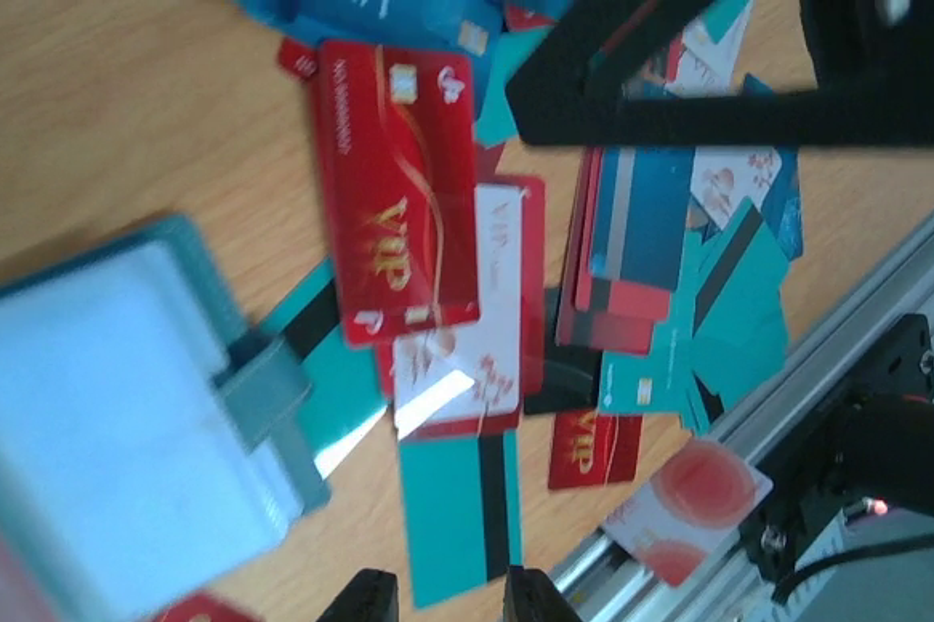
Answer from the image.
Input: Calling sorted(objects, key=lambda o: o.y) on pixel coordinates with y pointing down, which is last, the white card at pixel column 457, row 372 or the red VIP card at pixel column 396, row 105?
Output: the white card
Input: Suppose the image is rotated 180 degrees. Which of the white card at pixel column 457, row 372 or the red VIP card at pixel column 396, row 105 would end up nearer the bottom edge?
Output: the red VIP card
